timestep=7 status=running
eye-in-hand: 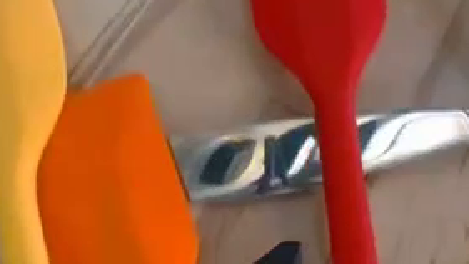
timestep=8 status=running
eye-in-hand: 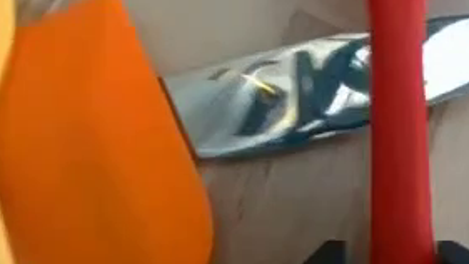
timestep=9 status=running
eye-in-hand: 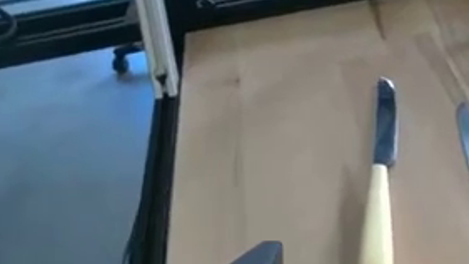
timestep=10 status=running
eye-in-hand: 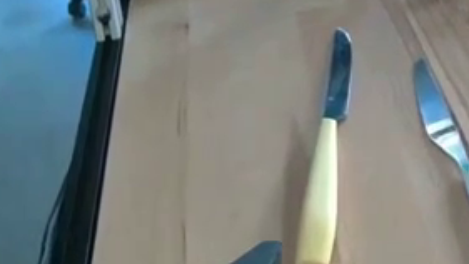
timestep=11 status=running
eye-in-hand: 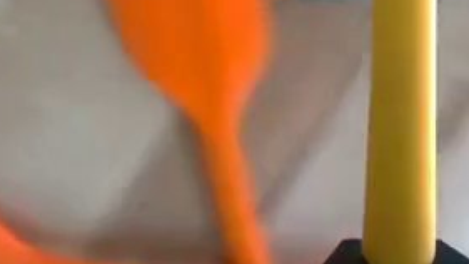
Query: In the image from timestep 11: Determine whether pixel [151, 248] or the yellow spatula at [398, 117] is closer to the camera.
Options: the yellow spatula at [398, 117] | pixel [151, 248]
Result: the yellow spatula at [398, 117]
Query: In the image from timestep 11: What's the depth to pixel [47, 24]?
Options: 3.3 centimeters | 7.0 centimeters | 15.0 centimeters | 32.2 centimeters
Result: 15.0 centimeters
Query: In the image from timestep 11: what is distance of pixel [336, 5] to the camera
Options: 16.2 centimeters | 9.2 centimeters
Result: 16.2 centimeters
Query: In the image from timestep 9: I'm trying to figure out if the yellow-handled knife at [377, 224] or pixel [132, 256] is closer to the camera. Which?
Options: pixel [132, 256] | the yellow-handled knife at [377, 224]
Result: the yellow-handled knife at [377, 224]
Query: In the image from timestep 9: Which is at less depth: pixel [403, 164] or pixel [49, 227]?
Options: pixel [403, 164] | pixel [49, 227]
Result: pixel [403, 164]
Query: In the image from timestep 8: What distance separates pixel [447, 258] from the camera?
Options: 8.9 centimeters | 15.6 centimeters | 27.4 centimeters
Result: 8.9 centimeters
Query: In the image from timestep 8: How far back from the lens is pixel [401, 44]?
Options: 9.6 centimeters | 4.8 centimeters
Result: 9.6 centimeters
